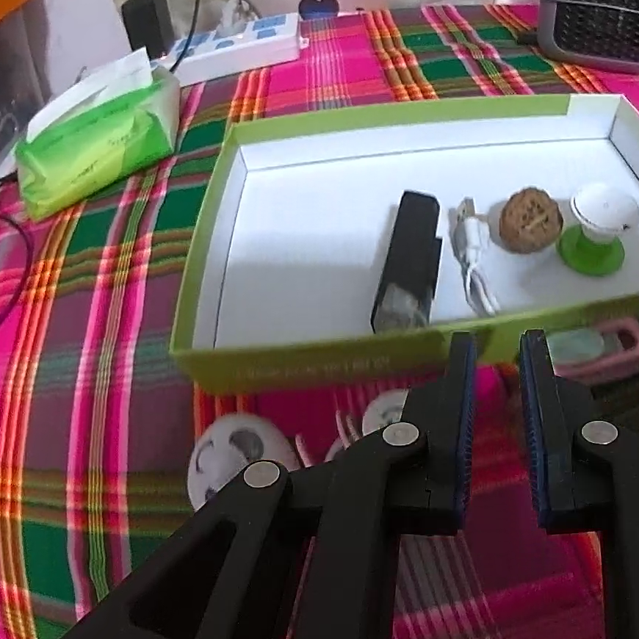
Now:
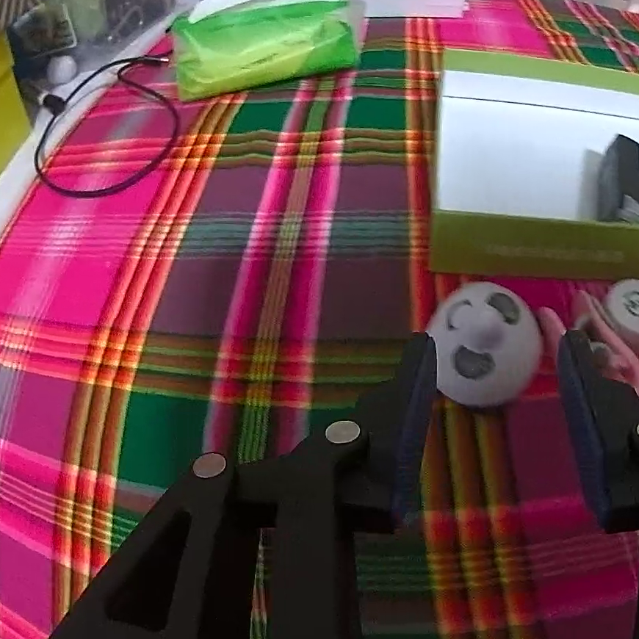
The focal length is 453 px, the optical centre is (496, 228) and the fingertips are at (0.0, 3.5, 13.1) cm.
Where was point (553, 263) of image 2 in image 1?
[318, 376]
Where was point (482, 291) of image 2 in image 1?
[229, 427]
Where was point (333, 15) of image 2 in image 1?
[143, 106]
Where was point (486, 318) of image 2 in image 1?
[227, 460]
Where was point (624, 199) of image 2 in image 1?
[387, 293]
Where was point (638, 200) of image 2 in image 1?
[409, 288]
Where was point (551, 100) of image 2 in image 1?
[358, 150]
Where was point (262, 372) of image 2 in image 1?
[95, 502]
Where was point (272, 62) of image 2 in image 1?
[94, 171]
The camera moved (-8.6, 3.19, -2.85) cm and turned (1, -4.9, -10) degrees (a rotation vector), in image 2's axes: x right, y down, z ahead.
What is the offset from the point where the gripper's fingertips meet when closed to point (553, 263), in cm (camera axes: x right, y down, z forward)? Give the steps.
In image 1: (318, 376)
Lens distortion: too large to triangulate
Depth by eye ~ 18.5 cm
Right of the camera = (x - centre x) * depth / focal length = (553 - 496) * 18.5 / 453 = 2.3 cm
Down from the camera = (y - centre y) * depth / focal length = (263 - 228) * 18.5 / 453 = 1.4 cm
From the fingertips = (right, down, depth) - fingertips = (2.3, 1.4, 18.5) - (0.0, 3.5, 13.1) = (2.3, -2.1, 5.4) cm
If I closed now, would that point be between the fingertips? no
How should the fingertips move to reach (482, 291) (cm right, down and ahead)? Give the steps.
In image 1: (229, 427)
Lens distortion: too large to triangulate
Depth by eye ~ 15.8 cm
Right of the camera = (x - centre x) * depth / focal length = (482 - 496) * 15.8 / 453 = -0.5 cm
Down from the camera = (y - centre y) * depth / focal length = (291 - 228) * 15.8 / 453 = 2.2 cm
From the fingertips = (right, down, depth) - fingertips = (-0.5, 2.2, 15.8) - (0.0, 3.5, 13.1) = (-0.5, -1.3, 2.7) cm
If I closed now, would that point be between the fingertips? no
